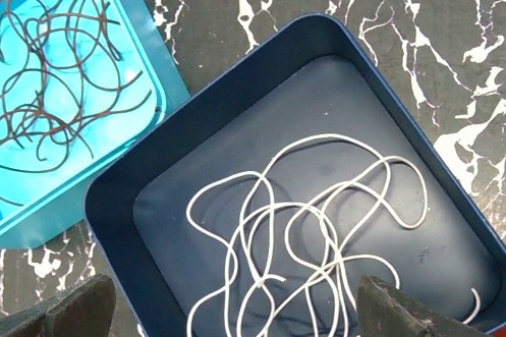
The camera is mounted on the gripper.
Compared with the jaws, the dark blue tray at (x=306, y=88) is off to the right.
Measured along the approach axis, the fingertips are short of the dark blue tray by 16.9 cm.
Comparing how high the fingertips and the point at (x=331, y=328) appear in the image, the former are higher.
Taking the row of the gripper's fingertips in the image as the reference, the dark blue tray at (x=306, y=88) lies above it.
